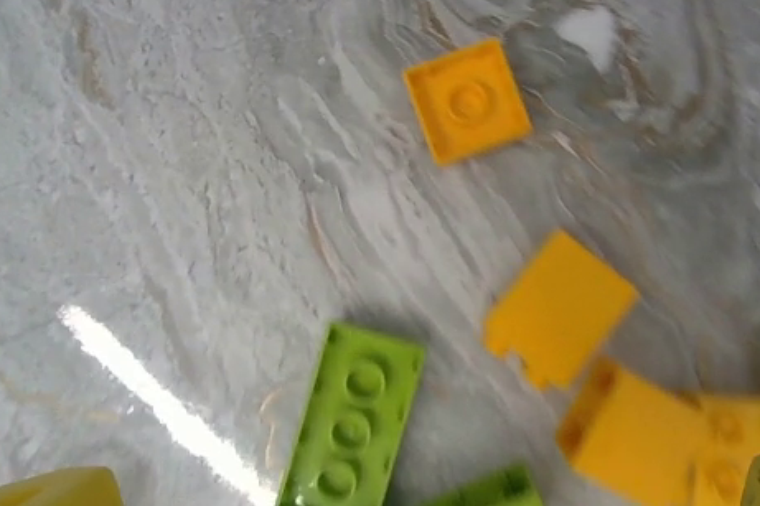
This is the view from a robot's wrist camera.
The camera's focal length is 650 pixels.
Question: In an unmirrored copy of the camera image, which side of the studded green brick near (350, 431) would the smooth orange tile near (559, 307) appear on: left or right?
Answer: right

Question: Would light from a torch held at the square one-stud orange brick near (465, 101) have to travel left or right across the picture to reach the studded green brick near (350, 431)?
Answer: left

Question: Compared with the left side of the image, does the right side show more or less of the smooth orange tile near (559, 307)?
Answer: more

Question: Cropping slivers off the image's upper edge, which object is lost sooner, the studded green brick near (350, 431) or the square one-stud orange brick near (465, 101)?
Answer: the square one-stud orange brick

